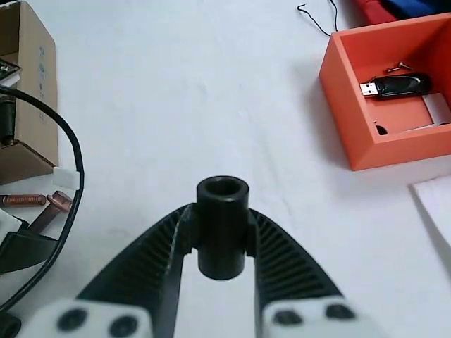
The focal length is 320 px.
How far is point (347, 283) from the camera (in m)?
0.225
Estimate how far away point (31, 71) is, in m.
0.265
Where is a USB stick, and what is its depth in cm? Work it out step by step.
Pixel: (394, 84)
Edges: (394, 75), (396, 97)
Size in the image = sqrt((396 - 394)**2 + (97 - 75)**2) = 22 px
Physical size ~ 2.0 cm
Distance = focal length * physical size / size in the image = 320 * 2.0 / 22 = 29.1 cm
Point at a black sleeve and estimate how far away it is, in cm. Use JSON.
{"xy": [222, 233], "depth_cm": 12.7}
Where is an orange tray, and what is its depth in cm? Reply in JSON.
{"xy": [394, 98], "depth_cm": 27.5}
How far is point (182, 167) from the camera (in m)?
0.268
